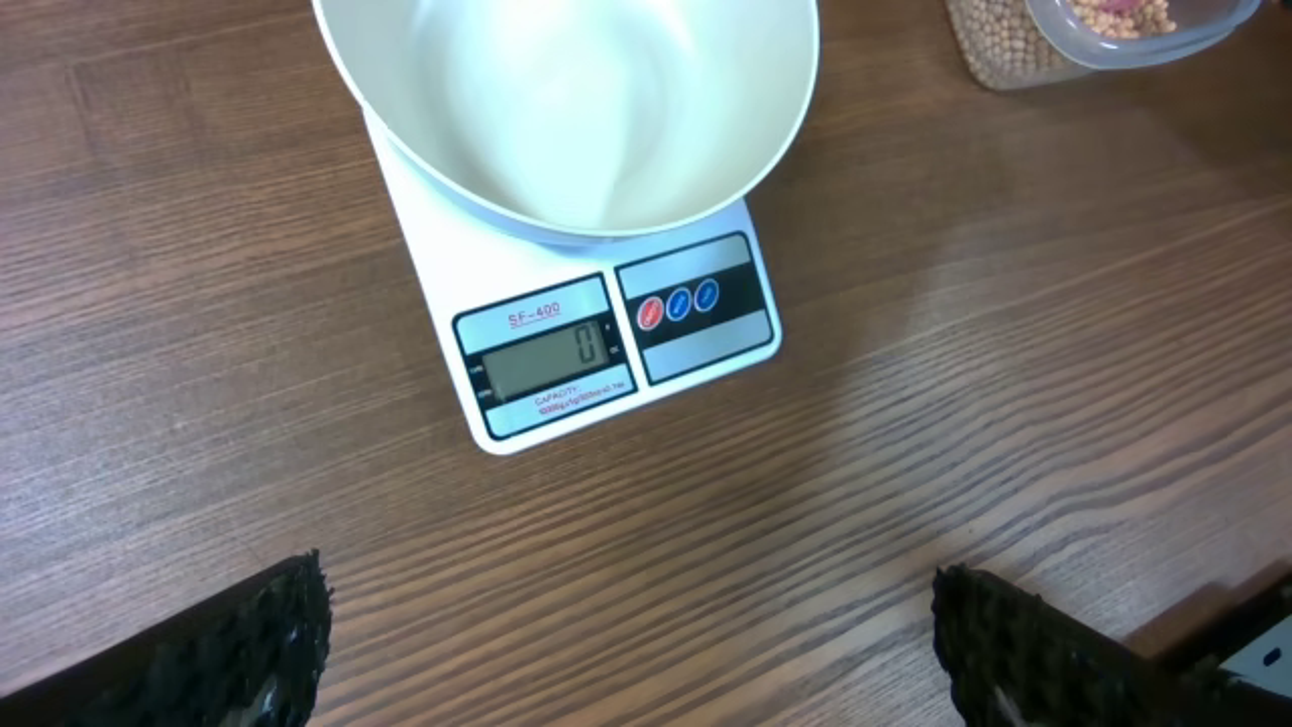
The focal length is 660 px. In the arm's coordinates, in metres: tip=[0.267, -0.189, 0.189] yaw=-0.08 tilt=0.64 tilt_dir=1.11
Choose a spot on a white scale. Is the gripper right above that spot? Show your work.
White scale: at (586, 330)
Where the gripper would land: (523, 499)
Error right in the picture ≈ 0.023 m
Error up in the picture ≈ 0.073 m
Picture right, in the arm's axes = (cos(yaw), sin(yaw)) = (cos(-0.08), sin(-0.08)) = (0.997, -0.080)
Picture up, in the arm's axes = (-sin(yaw), cos(yaw)) = (0.080, 0.997)
Move = error right * picture right + error up * picture up = 0.023 * (0.997, -0.080) + 0.073 * (0.080, 0.997) = (0.029, 0.071) m
New position = tip + move = (0.267, -0.189) + (0.029, 0.071) = (0.296, -0.118) m
Length of the move = sqrt(0.029^2 + 0.071^2) = 0.077 m
Lined up (within 0.02 m)? 0.077 >= 0.02, so no
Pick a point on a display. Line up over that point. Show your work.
Display: at (554, 356)
Where the gripper would land: (523, 499)
Error right in the picture ≈ 0.010 m
Error up in the picture ≈ 0.061 m
Picture right, in the arm's axes = (cos(yaw), sin(yaw)) = (cos(-0.08), sin(-0.08)) = (0.997, -0.080)
Picture up, in the arm's axes = (-sin(yaw), cos(yaw)) = (0.080, 0.997)
Move = error right * picture right + error up * picture up = 0.010 * (0.997, -0.080) + 0.061 * (0.080, 0.997) = (0.015, 0.060) m
New position = tip + move = (0.267, -0.189) + (0.015, 0.060) = (0.282, -0.129) m
Length of the move = sqrt(0.015^2 + 0.060^2) = 0.062 m
Already lined up (within 0.02 m)? 0.062 >= 0.02, so no
